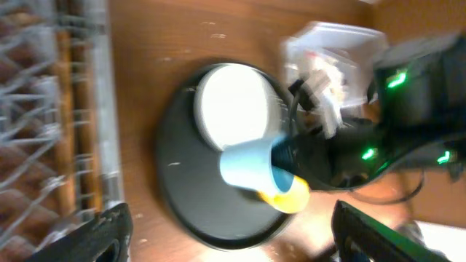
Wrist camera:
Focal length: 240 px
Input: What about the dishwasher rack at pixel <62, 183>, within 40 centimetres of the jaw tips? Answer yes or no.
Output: Yes.
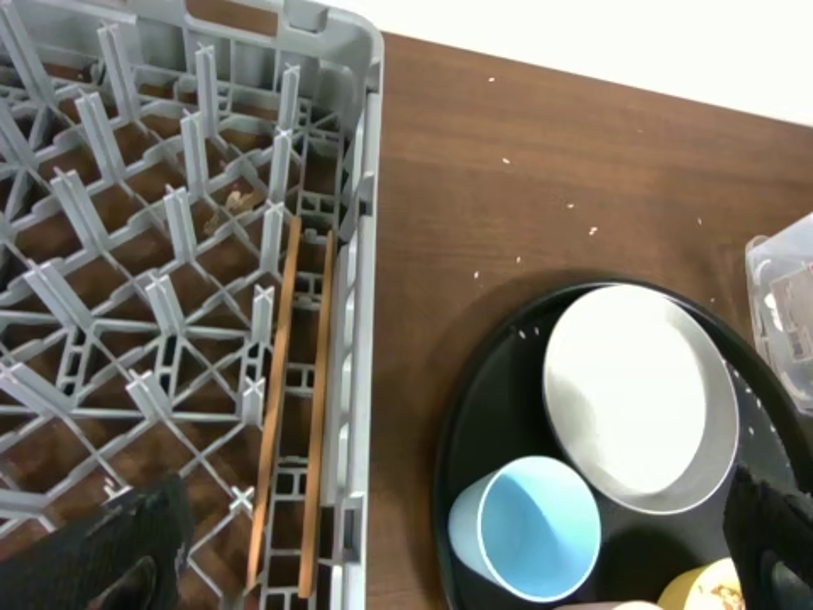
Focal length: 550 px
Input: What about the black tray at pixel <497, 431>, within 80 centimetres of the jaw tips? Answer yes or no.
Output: Yes.
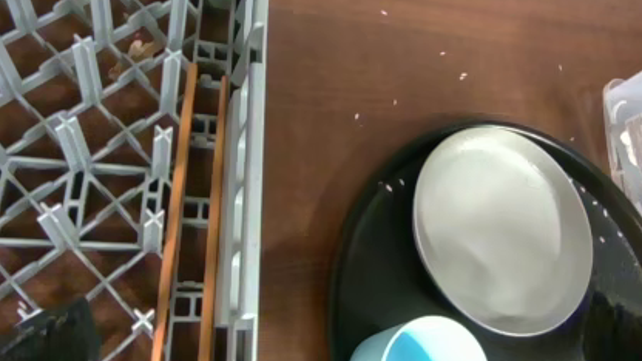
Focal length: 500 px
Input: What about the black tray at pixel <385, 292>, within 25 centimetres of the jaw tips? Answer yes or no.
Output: No.
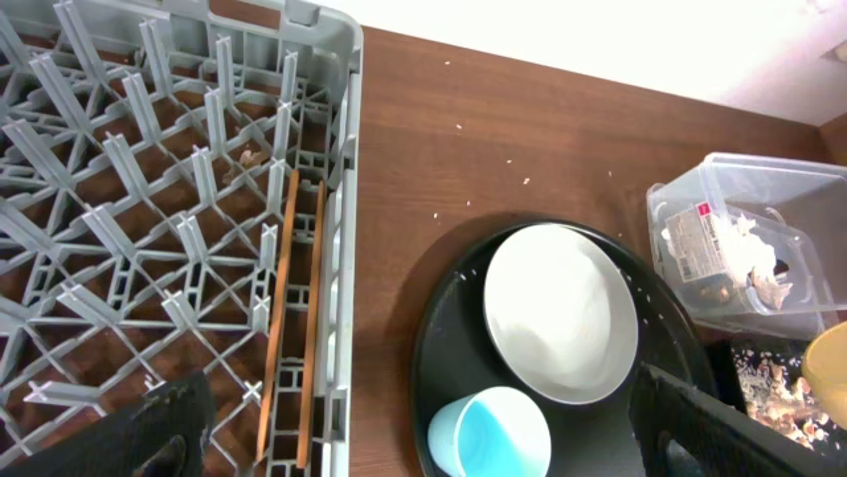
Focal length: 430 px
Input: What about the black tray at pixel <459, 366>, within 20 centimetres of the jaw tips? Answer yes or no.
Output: No.
